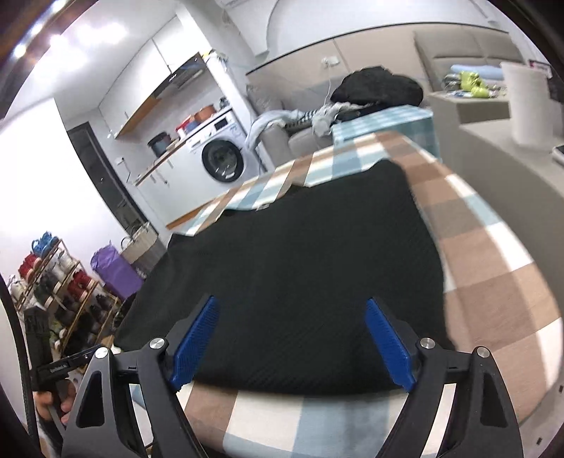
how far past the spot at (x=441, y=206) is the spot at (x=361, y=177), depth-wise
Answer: 9.3 cm
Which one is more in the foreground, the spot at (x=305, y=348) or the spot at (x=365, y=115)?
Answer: the spot at (x=305, y=348)
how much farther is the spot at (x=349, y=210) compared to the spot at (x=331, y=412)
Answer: 14.7 cm
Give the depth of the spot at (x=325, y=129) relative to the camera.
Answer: 147.4 cm
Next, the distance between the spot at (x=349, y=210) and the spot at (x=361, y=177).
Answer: 9.0 cm
